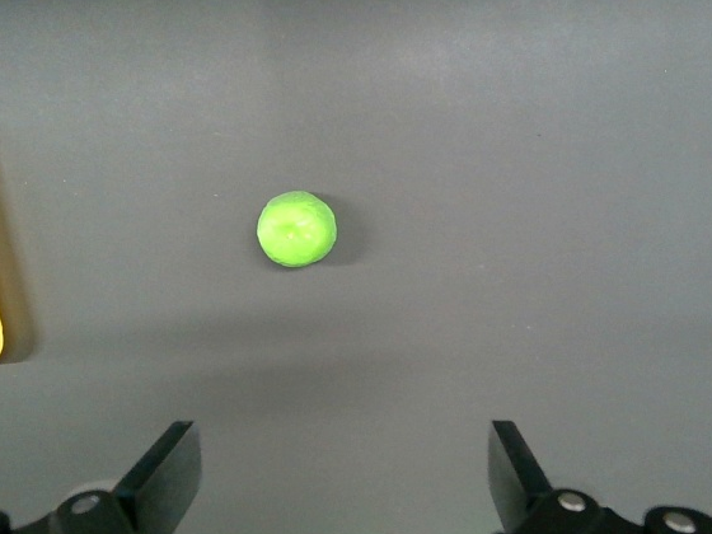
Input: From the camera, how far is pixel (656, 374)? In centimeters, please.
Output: approximately 54.3 centimeters
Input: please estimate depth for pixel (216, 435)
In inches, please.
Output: approximately 23.1 inches
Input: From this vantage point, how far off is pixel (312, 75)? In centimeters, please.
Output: approximately 49.2 centimeters
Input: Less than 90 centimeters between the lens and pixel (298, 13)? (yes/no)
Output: yes
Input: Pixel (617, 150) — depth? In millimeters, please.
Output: approximately 493 millimeters
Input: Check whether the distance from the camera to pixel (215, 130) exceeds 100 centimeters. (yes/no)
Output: no
